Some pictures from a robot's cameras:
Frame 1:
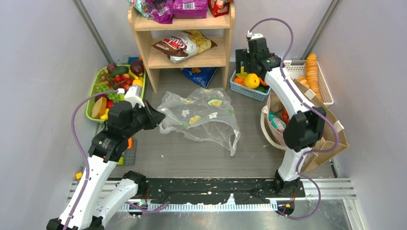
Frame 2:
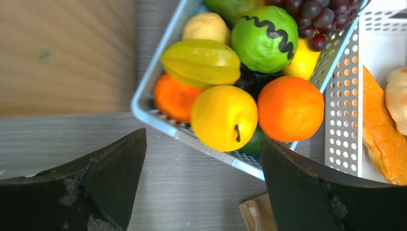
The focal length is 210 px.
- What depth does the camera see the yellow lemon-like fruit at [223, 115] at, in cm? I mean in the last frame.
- 22.2 centimeters
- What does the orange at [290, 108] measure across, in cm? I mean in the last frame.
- 6.9 centimeters
